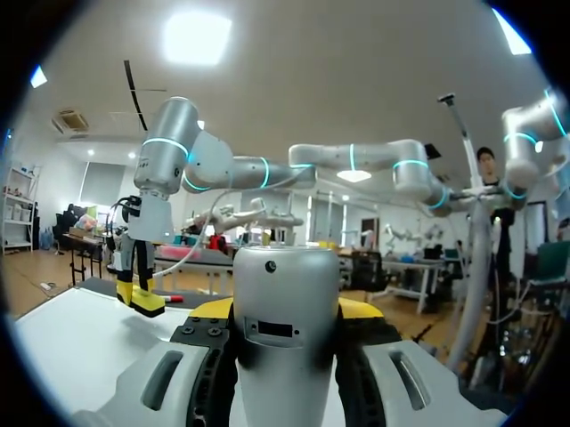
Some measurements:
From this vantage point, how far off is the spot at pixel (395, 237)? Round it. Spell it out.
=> eleven feet
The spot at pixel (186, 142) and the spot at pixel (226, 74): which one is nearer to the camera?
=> the spot at pixel (186, 142)
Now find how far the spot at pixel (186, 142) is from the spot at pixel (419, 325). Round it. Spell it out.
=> nine feet
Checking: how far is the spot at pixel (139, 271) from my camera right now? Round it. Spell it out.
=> one foot
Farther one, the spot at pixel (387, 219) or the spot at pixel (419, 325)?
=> the spot at pixel (387, 219)
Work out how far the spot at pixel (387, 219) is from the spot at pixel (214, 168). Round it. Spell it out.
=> seventeen feet
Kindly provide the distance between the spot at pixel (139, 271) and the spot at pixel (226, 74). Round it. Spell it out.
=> seven feet
